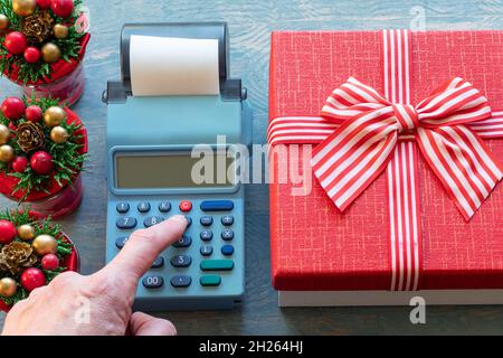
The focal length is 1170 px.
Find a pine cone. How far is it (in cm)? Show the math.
Pixel: (37, 27)
Endpoints: (27, 39), (49, 13)
Apparent span = sqrt((49 - 27)**2 + (39 - 13)**2) = 34 px
Real span ~ 2.4 cm
Distance = focal length * real span / apparent span = 1170 * 2.4 / 34 = 82.6 cm
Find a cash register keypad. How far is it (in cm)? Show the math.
Pixel: (181, 260)
Endpoints: (116, 220), (233, 253)
Apparent span = sqrt((233 - 116)**2 + (253 - 220)**2) = 122 px
Real span ~ 8.5 cm
Distance = focal length * real span / apparent span = 1170 * 8.5 / 122 = 81.5 cm
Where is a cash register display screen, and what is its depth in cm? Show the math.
Pixel: (171, 171)
Endpoints: (116, 171), (233, 177)
Apparent span = sqrt((233 - 116)**2 + (177 - 171)**2) = 117 px
Real span ~ 8.4 cm
Distance = focal length * real span / apparent span = 1170 * 8.4 / 117 = 84.0 cm
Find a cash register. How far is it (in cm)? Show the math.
Pixel: (165, 161)
Endpoints: (168, 25), (190, 309)
Apparent span = sqrt((190 - 168)**2 + (309 - 25)**2) = 285 px
Real span ~ 20.4 cm
Distance = focal length * real span / apparent span = 1170 * 20.4 / 285 = 83.7 cm
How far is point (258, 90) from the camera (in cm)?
90.5
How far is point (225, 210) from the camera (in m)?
0.831
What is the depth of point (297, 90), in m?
0.811
